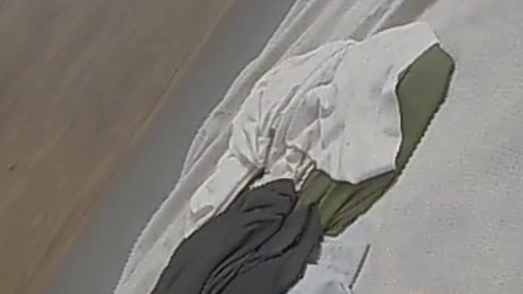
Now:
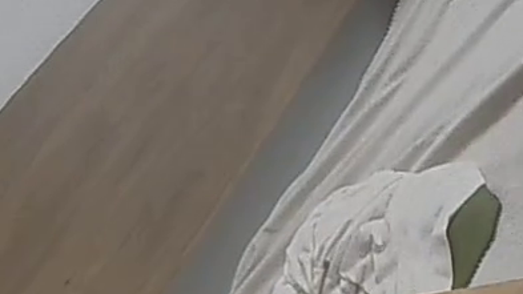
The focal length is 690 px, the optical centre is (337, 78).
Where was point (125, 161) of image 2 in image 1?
[74, 44]
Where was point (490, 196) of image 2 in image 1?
[443, 54]
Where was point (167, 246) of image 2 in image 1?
[116, 132]
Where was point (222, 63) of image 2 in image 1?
out of view
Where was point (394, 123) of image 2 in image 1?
out of view
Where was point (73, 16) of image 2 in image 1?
out of view
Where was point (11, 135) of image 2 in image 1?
out of view
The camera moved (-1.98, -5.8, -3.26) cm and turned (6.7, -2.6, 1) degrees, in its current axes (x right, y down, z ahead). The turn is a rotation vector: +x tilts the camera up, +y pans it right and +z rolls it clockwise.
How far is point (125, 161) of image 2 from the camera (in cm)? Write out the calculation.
Match in image 1: (74, 44)
Lens distortion: too large to triangulate
Depth ≈ 111.6 cm
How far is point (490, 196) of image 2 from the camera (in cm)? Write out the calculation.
Match in image 1: (443, 54)
Lens distortion: small
Without the rotation = (443, 54) rotated by (-6.7, 2.6, -1) degrees = (476, 133)
Disparity in y = 133 - 196 = -63 px
Pixels from centre = 133 - 78 = 55 px
Depth = (focal length * move down - pixels from centre * move ahead) / disparity = (690 * (-5.8) - 55 * (-3.26)) / (-63) = (-4002 - (-179.3)) / (-63) = -3822.7 / (-63) = 60.7 cm
